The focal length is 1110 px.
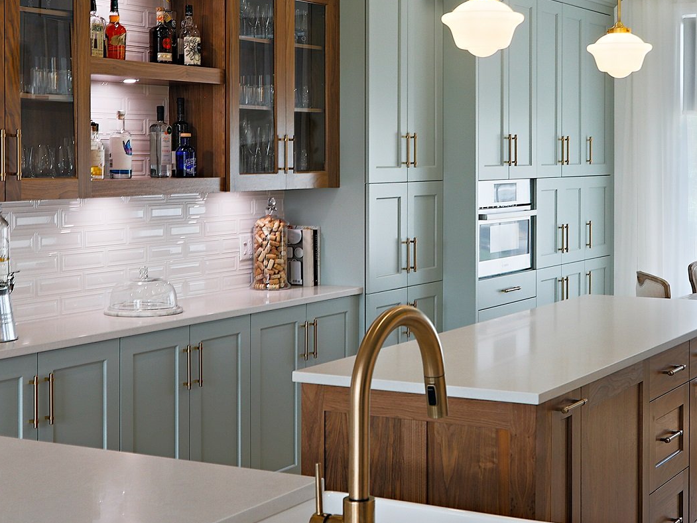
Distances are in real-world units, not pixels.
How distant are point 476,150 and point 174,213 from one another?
164 cm

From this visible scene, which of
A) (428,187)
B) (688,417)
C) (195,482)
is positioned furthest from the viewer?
(428,187)

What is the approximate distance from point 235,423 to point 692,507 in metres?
1.81

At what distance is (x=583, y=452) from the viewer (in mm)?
2853

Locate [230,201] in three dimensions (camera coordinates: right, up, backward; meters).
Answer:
(-0.55, 0.28, -5.29)

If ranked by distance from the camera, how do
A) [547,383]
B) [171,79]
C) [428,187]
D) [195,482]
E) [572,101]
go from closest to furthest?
[195,482]
[547,383]
[171,79]
[428,187]
[572,101]

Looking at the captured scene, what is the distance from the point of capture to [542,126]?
6.40 m

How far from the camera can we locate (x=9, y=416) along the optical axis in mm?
3586

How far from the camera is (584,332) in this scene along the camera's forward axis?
11.6 ft

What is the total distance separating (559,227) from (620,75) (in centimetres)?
262

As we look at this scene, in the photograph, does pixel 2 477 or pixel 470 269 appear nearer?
pixel 2 477

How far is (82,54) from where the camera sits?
4003mm

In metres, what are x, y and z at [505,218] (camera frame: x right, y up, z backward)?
(0.86, 0.24, -6.06)

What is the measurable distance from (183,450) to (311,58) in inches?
75.5

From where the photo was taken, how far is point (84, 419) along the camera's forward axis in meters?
3.86

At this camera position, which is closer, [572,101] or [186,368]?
[186,368]

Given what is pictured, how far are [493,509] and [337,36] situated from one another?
10.1 feet

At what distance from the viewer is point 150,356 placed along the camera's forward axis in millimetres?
4113

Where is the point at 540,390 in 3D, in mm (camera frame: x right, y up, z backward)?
(449, -302, -2593)

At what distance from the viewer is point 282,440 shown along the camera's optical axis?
479 cm

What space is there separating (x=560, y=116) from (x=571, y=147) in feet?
0.85

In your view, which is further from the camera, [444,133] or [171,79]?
[444,133]

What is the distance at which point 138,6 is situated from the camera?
4618mm
